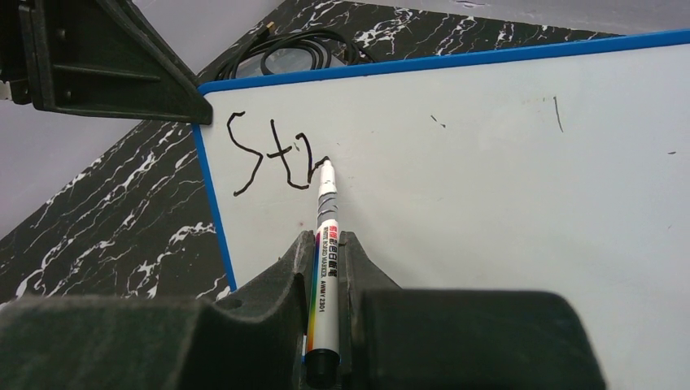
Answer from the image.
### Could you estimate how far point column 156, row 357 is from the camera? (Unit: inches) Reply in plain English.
From the viewpoint of this photo, point column 156, row 357 is 1.2 inches away.

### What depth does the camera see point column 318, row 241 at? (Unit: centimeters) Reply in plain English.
The z-distance from the camera to point column 318, row 241 is 14.0 centimeters.

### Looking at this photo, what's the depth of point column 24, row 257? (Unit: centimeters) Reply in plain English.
From the lens, point column 24, row 257 is about 44.3 centimeters away.

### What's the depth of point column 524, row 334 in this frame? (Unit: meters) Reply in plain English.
Point column 524, row 334 lies at roughly 0.031 meters from the camera.

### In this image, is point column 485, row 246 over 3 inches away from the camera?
Yes

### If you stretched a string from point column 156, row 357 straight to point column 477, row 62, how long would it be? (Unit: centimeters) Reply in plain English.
The straight-line distance between point column 156, row 357 and point column 477, row 62 is 18.4 centimeters.

